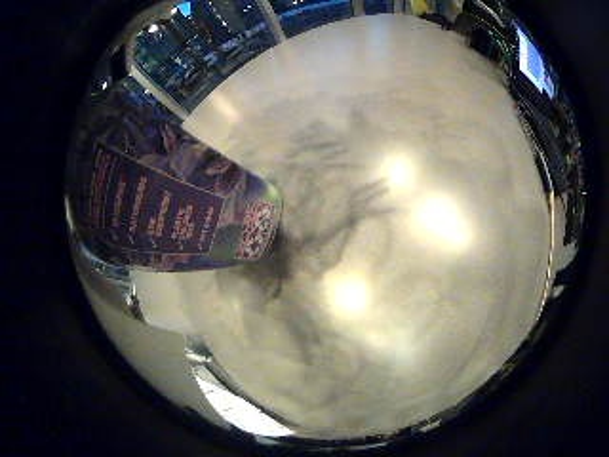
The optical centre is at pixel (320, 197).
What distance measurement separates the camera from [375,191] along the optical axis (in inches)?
4.28

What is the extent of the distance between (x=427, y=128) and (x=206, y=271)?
283mm

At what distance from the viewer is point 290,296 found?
9.7cm

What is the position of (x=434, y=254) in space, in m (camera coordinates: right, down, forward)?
(0.082, 0.046, 0.083)

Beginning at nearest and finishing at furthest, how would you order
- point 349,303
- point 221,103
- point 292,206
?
1. point 349,303
2. point 292,206
3. point 221,103

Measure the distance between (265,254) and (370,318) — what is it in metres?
0.096

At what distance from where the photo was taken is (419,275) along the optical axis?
0.082 metres

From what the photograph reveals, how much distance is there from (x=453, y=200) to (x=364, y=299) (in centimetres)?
10.4

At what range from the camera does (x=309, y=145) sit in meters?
0.137

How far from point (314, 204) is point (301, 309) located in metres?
0.087

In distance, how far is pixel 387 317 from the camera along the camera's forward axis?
0.076 meters

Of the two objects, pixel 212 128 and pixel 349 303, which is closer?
pixel 349 303

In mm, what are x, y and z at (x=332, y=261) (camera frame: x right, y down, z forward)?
(6, 52, 99)

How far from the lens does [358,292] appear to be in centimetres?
8.8

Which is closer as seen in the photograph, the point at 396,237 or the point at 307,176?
the point at 396,237

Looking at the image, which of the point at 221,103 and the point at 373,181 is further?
the point at 221,103

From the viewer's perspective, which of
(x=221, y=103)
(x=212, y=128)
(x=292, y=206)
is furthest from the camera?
(x=221, y=103)

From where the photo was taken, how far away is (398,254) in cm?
9.0

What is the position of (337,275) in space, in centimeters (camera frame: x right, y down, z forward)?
(1.0, 6.1, 9.6)

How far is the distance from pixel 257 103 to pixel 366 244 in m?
0.238

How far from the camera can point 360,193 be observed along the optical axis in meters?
0.111

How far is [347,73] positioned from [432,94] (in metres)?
0.123

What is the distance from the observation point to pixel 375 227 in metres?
0.100
